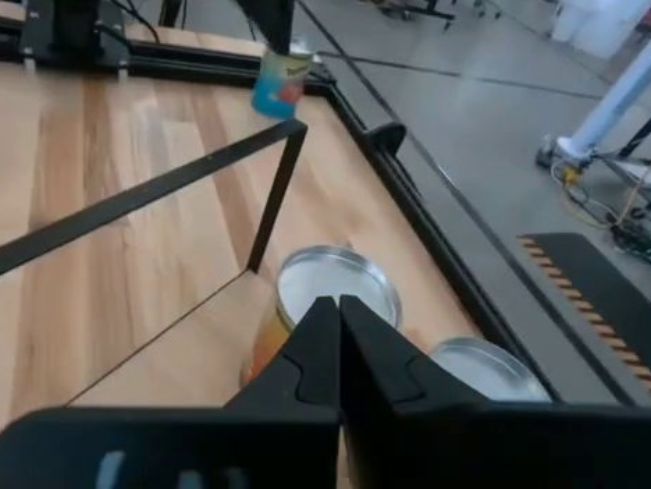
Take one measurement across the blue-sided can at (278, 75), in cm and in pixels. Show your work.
Real size ~ 6.0 cm
Edge pixels: (260, 70), (303, 82)
Size in pixels = sqrt((303 - 260)**2 + (82 - 70)**2) = 45 px
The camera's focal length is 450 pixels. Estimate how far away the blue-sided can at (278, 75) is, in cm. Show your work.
Distance = focal length * real size / size in pixels = 450 * 6.0 / 45 = 60.0 cm
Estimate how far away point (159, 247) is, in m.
0.407
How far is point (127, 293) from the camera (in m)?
0.362
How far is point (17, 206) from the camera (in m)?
0.395
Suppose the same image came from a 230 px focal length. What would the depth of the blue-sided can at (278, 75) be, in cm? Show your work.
Distance = focal length * real size / size in pixels = 230 * 6.0 / 45 = 30.7 cm
